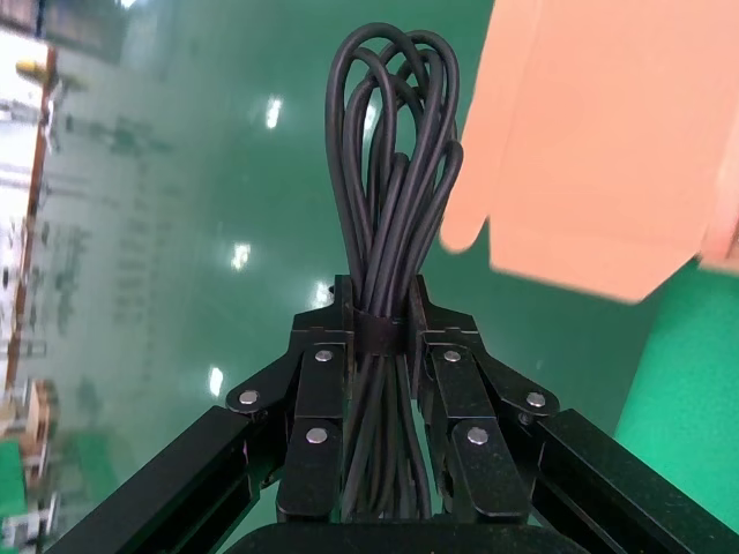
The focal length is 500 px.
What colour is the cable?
The cable is black.

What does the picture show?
A black gripper holds a bundled cable above a shiny green floor, with an open orange-pink cardboard flap on the right.

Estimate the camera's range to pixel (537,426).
10.3 centimeters

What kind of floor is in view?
A shiny green floor

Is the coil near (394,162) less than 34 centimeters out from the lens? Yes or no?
yes

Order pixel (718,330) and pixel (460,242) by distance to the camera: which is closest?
pixel (718,330)

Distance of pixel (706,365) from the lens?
33.6 centimeters

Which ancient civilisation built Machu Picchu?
The Inca built Machu Picchu in the 15th century.

